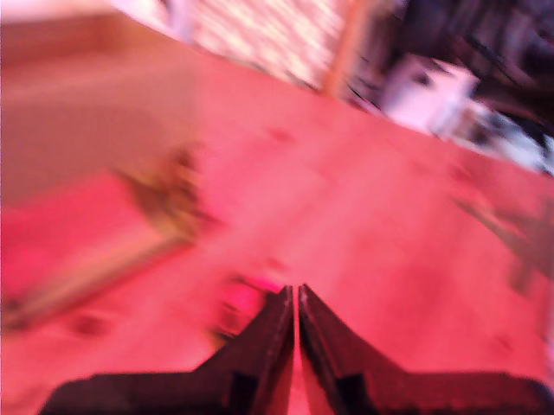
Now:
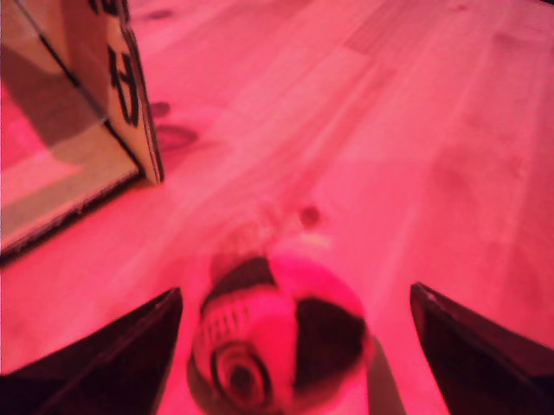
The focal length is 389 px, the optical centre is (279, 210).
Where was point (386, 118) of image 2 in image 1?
[330, 213]
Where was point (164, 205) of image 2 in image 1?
[198, 255]
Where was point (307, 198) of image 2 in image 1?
[277, 255]
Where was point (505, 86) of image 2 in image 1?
[409, 196]
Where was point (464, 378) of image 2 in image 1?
on the gripper
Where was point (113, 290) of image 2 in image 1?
[171, 296]
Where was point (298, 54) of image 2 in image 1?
[281, 173]
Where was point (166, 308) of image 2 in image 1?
on the gripper
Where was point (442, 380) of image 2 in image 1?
on the gripper
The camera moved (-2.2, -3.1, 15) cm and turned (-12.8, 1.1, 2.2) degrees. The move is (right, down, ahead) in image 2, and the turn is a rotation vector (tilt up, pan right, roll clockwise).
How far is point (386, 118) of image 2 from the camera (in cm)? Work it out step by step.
In image 1: (330, 213)
Lens distortion: small
Without the rotation = (330, 213) rotated by (12.8, -1.1, -2.2) degrees = (322, 123)
Disparity in x = 322 - 386 = -64 px
Pixels from centre = 322 - 279 = 43 px
Depth = (focal length × move right - pixels from centre × move ahead) / disparity = (389 × (-2.2) - 43 × 15) / (-64) = (-855.8 - 645) / (-64) = -1500.8 / (-64) = 23.4 cm
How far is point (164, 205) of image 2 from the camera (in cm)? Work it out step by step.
In image 1: (198, 255)
Lens distortion: small
Without the rotation = (198, 255) rotated by (12.8, -1.1, -2.2) degrees = (190, 171)
Disparity in y = 171 - 205 = -34 px
Pixels from centre = 171 - 210 = -39 px
Depth = (focal length × move down - pixels from centre × move ahead) / disparity = (389 × (-3.1) - (-39) × 15) / (-34) = (-1205.9 - (-585)) / (-34) = -620.9 / (-34) = 18.3 cm
